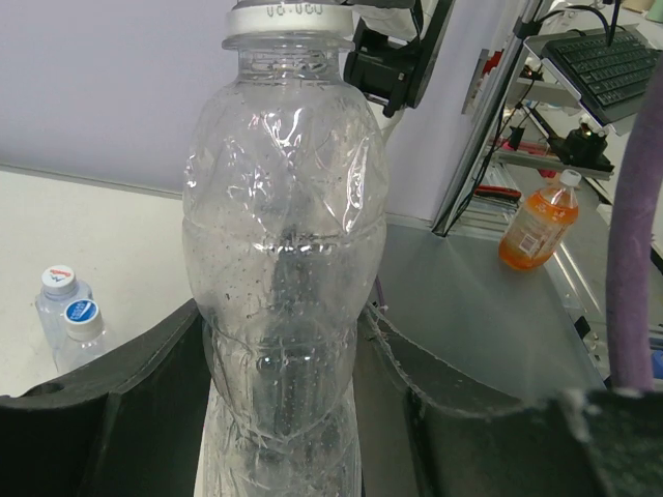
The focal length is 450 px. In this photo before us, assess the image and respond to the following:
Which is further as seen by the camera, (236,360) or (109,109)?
(109,109)

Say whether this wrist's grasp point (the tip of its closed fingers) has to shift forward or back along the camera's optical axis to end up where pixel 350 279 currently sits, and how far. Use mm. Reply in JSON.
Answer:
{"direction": "back", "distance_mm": 41}

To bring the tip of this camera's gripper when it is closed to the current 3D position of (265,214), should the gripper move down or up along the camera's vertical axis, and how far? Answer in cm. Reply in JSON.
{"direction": "up", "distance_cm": 2.6}

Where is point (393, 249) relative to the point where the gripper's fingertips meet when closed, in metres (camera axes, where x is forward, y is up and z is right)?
(0.741, 0.018, 0.135)

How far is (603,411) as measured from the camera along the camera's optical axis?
0.035 meters

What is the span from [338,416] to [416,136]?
0.805 m

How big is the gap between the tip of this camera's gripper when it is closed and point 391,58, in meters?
0.437

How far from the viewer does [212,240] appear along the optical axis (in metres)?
0.101

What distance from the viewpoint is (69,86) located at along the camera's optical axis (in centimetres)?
80.3

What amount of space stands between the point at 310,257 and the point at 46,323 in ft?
1.552

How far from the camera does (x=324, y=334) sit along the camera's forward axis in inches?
4.30

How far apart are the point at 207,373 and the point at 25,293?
652 mm

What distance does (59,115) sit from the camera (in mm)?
839

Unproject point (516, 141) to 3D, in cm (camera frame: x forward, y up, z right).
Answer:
(140.0, 32.4, 55.6)

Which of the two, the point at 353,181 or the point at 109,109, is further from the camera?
the point at 109,109

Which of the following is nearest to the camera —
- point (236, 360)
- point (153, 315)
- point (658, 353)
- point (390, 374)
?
point (390, 374)

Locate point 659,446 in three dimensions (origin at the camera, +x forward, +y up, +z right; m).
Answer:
(0.033, -0.014, 0.023)

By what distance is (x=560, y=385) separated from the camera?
0.713 m

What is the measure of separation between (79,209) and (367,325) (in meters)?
0.829

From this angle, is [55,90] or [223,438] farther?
[55,90]

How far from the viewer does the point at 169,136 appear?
2.834ft

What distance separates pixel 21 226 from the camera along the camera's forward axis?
2.380 ft

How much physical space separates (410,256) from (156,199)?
50.8 centimetres

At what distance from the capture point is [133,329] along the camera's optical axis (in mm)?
620

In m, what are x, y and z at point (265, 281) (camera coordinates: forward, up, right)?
(0.099, -0.007, -0.015)

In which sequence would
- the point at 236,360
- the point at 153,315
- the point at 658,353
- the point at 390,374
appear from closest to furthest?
the point at 390,374 < the point at 236,360 < the point at 153,315 < the point at 658,353
